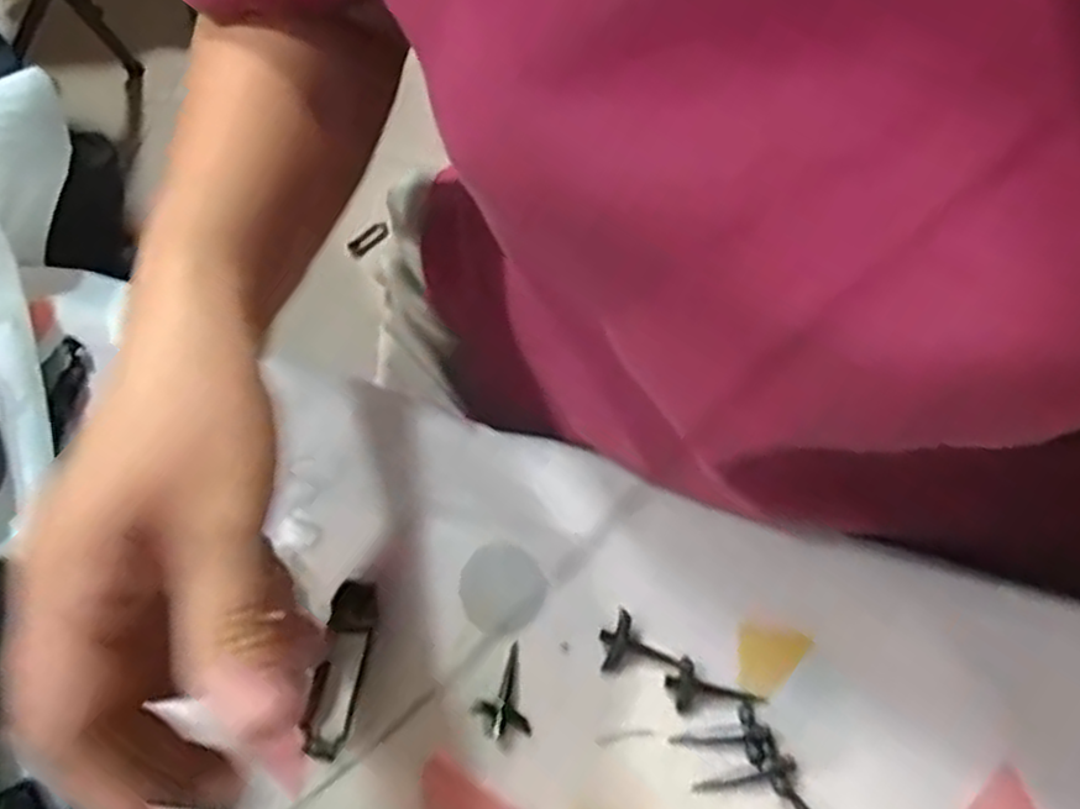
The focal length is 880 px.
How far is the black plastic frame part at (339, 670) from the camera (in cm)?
30.8
